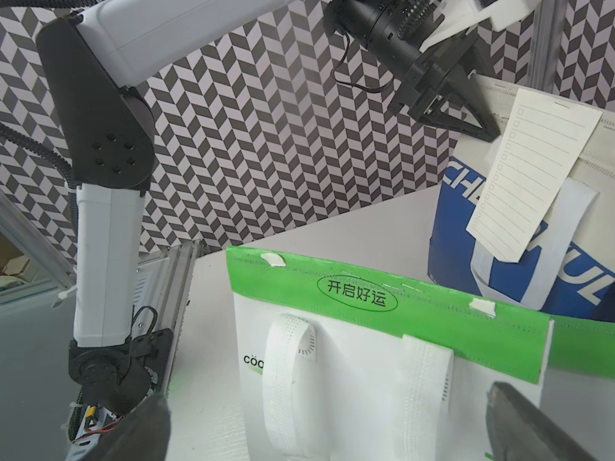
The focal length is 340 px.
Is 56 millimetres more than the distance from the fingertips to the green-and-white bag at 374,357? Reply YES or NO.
NO

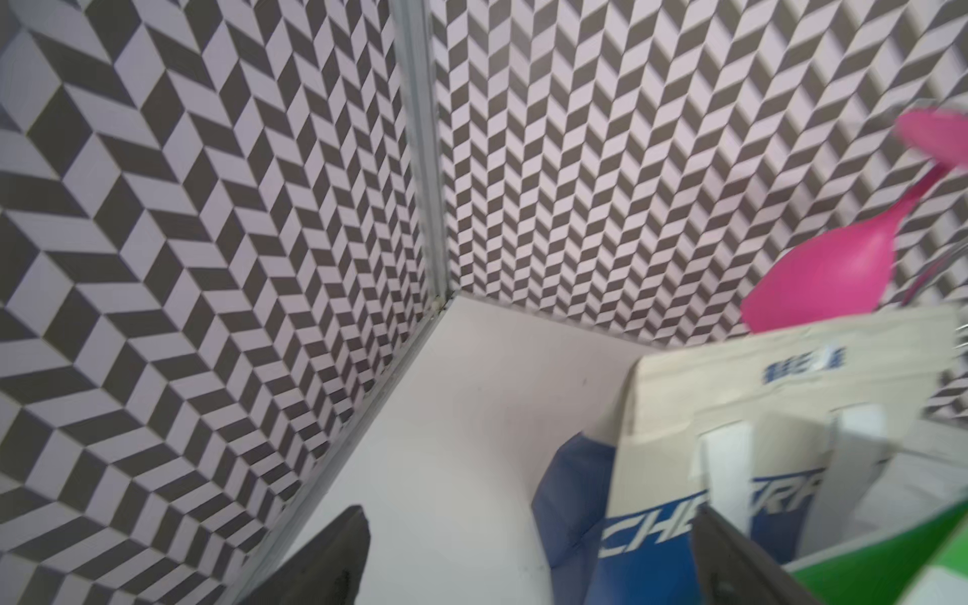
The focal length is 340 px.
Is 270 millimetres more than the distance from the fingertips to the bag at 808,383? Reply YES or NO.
YES

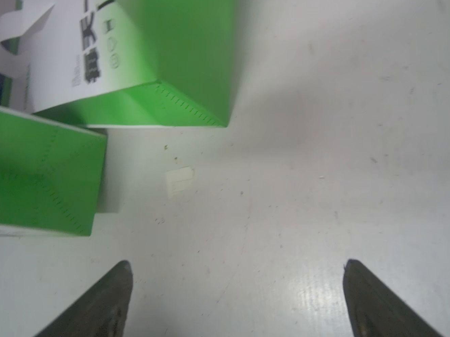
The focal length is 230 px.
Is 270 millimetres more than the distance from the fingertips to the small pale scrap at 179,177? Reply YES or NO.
YES

